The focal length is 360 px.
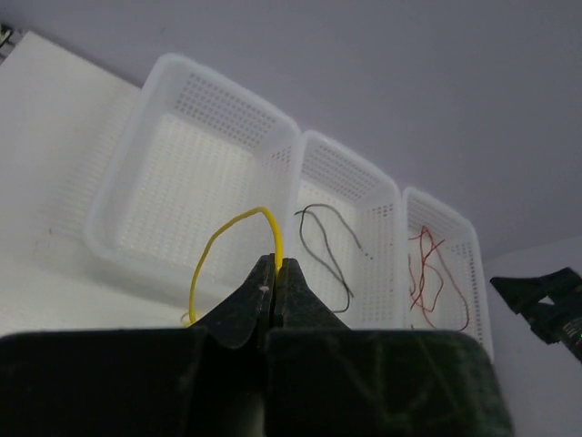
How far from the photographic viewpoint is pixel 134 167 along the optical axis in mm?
536

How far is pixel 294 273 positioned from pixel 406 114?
1.875ft

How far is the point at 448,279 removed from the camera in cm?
86.9

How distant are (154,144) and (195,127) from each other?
3.45 inches

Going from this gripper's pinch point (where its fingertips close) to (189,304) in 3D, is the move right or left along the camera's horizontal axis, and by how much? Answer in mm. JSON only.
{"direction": "left", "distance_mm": 136}

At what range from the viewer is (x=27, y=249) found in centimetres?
44.2

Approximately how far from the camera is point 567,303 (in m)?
0.502

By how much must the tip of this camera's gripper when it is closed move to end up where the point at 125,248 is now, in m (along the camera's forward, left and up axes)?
(0.353, 0.232, -0.020)

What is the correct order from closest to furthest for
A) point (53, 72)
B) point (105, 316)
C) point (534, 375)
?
point (105, 316) → point (53, 72) → point (534, 375)

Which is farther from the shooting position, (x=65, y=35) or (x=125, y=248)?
(x=65, y=35)

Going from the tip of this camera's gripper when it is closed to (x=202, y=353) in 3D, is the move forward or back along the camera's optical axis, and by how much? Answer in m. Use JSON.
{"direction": "back", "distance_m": 0.110}

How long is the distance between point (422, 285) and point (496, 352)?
0.286 metres

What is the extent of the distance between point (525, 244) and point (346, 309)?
569 millimetres

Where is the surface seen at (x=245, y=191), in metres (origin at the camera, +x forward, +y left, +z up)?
(0.654, 0.089, 0.059)

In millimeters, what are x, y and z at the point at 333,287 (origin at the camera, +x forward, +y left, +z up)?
(690, -77, -123)

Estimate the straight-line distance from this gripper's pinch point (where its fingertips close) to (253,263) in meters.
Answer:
0.428

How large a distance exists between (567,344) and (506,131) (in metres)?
0.353

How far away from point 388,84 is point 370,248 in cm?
32.4

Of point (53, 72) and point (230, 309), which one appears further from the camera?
point (53, 72)

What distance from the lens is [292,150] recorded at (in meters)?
0.627

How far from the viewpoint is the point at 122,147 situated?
0.450 m

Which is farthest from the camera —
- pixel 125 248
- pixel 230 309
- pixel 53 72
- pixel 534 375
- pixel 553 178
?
pixel 534 375

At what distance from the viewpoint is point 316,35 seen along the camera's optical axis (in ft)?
1.665

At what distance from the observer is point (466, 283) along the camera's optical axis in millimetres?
834

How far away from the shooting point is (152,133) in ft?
1.909

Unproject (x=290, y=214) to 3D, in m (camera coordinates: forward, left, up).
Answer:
(0.562, 0.005, 0.015)

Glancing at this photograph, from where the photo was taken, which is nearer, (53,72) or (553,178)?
(53,72)
